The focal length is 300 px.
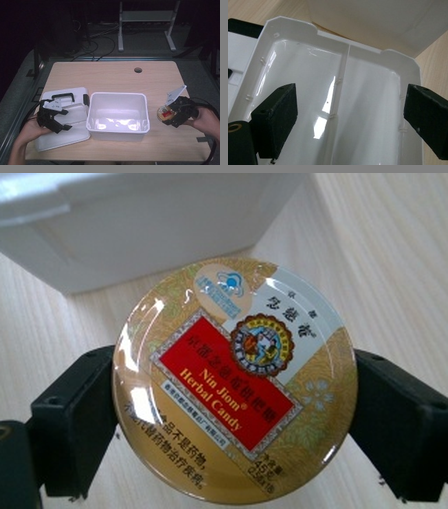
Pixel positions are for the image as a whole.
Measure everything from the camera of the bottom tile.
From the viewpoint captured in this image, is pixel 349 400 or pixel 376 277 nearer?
pixel 349 400

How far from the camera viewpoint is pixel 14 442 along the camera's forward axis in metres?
0.06

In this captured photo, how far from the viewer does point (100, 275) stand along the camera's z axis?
184 mm

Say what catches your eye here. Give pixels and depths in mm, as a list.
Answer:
- round candy tin [235,376]: 79 mm

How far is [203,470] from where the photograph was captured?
7.7 centimetres

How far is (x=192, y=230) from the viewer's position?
16.6cm

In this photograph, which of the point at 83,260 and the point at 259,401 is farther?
the point at 83,260

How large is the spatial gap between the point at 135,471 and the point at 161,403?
15.0 centimetres

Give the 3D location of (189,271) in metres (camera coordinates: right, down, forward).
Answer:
(-0.009, -0.018, 0.080)

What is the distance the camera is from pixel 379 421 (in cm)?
8.2

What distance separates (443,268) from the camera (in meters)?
0.26

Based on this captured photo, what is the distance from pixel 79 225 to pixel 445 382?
278 millimetres

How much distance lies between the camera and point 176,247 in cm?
18.1

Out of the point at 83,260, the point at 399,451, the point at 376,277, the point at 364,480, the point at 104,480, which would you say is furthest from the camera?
the point at 376,277

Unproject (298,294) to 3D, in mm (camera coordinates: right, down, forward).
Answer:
(20, -13, 83)

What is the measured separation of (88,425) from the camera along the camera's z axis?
0.07 metres

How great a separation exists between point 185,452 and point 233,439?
13 mm

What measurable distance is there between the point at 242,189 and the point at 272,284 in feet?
0.25
